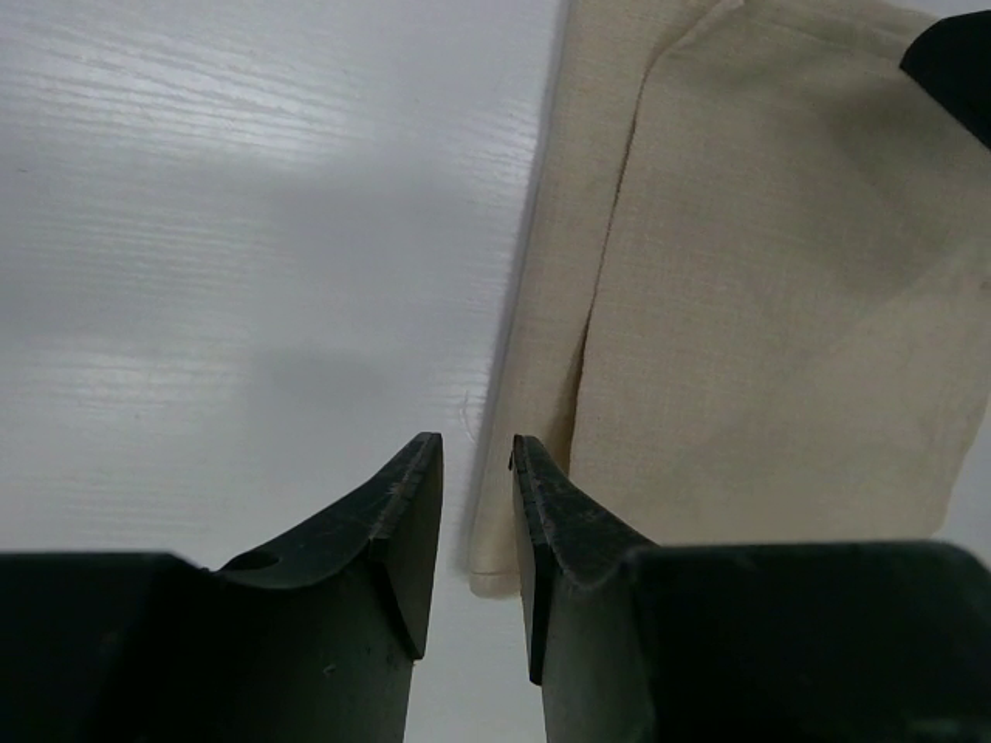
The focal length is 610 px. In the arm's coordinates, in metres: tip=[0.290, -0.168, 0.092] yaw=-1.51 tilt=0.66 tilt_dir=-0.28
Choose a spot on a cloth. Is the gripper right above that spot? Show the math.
Cloth: at (748, 356)
Spot straight below the gripper: (428, 365)
Error right in the picture ≈ 0.135 m
Error up in the picture ≈ -0.003 m
Picture right, in the arm's axes = (cos(yaw), sin(yaw)) = (cos(-1.51), sin(-1.51)) = (0.061, -0.998)
Picture up, in the arm's axes = (-sin(yaw), cos(yaw)) = (0.998, 0.061)
Move = error right × picture right + error up × picture up = 0.135 × (0.061, -0.998) + (-0.003) × (0.998, 0.061) = (0.005, -0.135) m
Goal = tip + move = (0.290, -0.168) + (0.005, -0.135) = (0.295, -0.303) m
Distance to move = √(0.005² + (-0.135)²) = 0.135 m
Lined up (within 0.02 m)? 0.135 ≥ 0.02, so no
